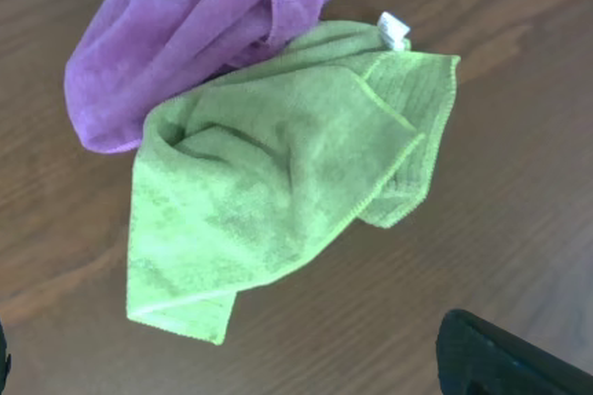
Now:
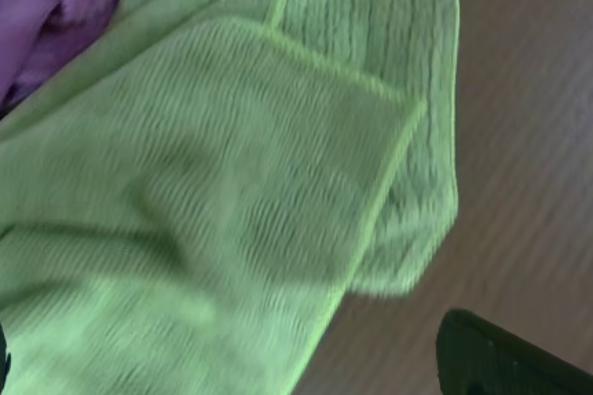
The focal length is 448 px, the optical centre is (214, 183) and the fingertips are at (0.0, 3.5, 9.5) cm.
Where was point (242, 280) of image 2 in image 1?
[312, 188]
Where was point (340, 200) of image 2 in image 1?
[369, 170]
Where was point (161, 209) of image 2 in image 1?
[288, 139]
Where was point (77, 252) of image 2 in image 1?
[240, 147]
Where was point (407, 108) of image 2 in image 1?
[416, 134]
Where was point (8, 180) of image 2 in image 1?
[225, 102]
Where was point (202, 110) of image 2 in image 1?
[321, 104]
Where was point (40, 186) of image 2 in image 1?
[238, 110]
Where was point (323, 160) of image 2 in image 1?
[367, 149]
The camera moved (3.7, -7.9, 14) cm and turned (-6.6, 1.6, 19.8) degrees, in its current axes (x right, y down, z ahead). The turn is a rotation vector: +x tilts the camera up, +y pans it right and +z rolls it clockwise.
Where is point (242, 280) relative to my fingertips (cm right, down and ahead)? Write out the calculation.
In image 1: (312, 188)
Lens distortion: small
Corrected for the turn = (312, 188) rotated by (6.6, -1.6, -19.8) degrees = (287, 106)
Disparity in y = 106 - 280 = -174 px
Pixels from centre = 106 - 183 = -77 px
Depth = (focal length · move down - pixels from centre · move ahead) / disparity = (448 · (-7.9) - (-77) · 14) / (-174) = (-3539.2 - (-1078)) / (-174) = -2461.2 / (-174) = 14.1 cm
Right of the camera = (x - centre x) · depth / focal length = (242 - 214) · 14.1 / 448 = 0.9 cm
Down from the camera = (y - centre y) · depth / focal length = (280 - 183) · 14.1 / 448 = 3.1 cm
From the fingertips = (right, down, depth) - fingertips = (0.9, 3.1, 14.1) - (0.0, 3.5, 9.5) = (0.9, -0.4, 4.6) cm
Between the fingers? no
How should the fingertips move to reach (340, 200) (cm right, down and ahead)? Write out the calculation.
In image 1: (369, 170)
Lens distortion: small
Corrected for the turn = (369, 170) rotated by (6.6, -1.6, -19.8) degrees = (335, 69)
Disparity in y = 69 - 200 = -131 px
Pixels from centre = 69 - 183 = -114 px
Depth = (focal length · move down - pixels from centre · move ahead) / disparity = (448 · (-7.9) - (-114) · 14) / (-131) = (-3539.2 - (-1596)) / (-131) = -1943.2 / (-131) = 14.8 cm
Right of the camera = (x - centre x) · depth / focal length = (340 - 214) · 14.8 / 448 = 4.2 cm
Down from the camera = (y - centre y) · depth / focal length = (200 - 183) · 14.8 / 448 = 0.6 cm
From the fingertips = (right, down, depth) - fingertips = (4.2, 0.6, 14.8) - (0.0, 3.5, 9.5) = (4.2, -2.9, 5.3) cm
Between the fingers? no
